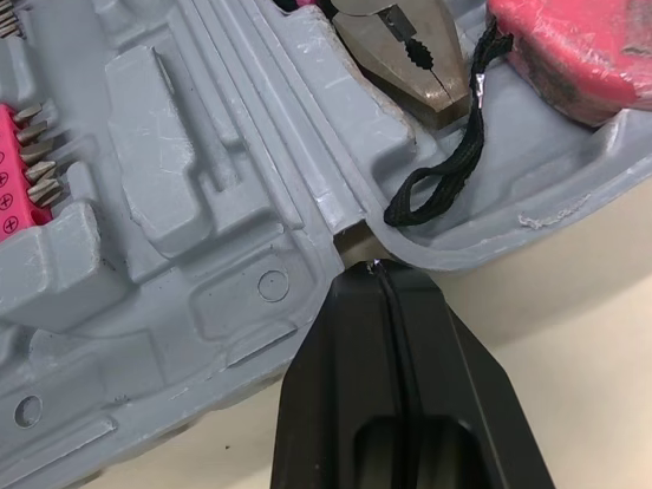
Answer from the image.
The camera sees point <202, 279> at a depth of 11.5cm.
From the lens, point <336, 213> is about 10.3cm away.
The depth of point <373, 82> exceeds that of point <611, 312> by 2.0cm.
The estimated depth of point <90, 209> from the camera is 11.8cm.
Along the camera's viewing axis, point <208, 155> is 11.9cm out.
